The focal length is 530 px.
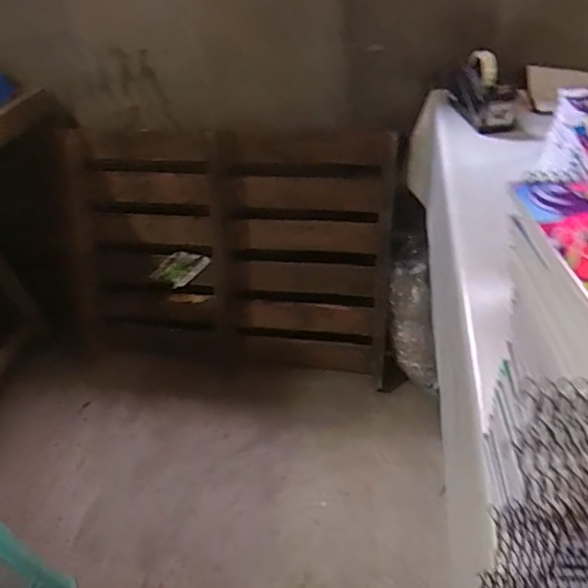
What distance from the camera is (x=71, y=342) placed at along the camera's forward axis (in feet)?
5.525

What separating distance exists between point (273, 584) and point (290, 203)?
94.7 cm

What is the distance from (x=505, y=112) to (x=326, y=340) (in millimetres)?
805

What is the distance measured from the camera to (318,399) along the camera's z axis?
150.8 cm

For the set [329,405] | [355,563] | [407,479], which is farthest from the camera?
[329,405]

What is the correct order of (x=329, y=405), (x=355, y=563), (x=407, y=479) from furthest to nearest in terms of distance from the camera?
(x=329, y=405), (x=407, y=479), (x=355, y=563)

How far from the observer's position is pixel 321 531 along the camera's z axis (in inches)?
48.93

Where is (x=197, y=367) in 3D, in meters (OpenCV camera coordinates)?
(-0.305, 0.232, 1.686)

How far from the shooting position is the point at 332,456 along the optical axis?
1.380 meters

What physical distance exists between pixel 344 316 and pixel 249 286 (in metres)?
0.291

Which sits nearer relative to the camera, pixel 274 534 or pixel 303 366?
pixel 274 534

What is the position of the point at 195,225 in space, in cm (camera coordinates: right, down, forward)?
(-28.4, -19.9, 153.4)

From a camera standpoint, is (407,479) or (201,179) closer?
(407,479)

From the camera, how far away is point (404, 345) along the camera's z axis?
1.464 meters

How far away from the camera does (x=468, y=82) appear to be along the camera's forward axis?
1.050 m

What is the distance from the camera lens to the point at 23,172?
4.349 ft

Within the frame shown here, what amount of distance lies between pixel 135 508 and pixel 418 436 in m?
0.742

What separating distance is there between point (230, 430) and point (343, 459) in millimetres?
314

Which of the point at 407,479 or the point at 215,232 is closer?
the point at 407,479

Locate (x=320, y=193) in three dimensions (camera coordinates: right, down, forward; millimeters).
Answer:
(73, -273, 1441)

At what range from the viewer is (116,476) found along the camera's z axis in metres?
1.376

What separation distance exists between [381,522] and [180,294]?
0.853 m

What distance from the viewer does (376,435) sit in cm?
142.3
